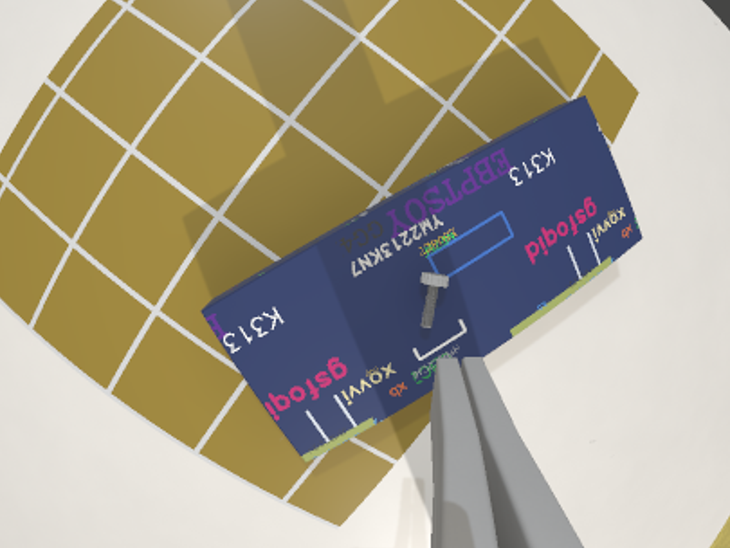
Depth comparison of the box seen at (x=370, y=298) and the surface at (x=310, y=469): the farther is the surface at (x=310, y=469).
In this image, the depth of the bolt seen at (x=431, y=294) is roughly 185 mm.
Of the surface at (x=491, y=247) and the surface at (x=554, y=447), the one with the larger depth is the surface at (x=554, y=447).
The z-distance from the camera to the surface at (x=116, y=76) is 181 mm.
The camera depth at the surface at (x=63, y=82) is 175 mm.
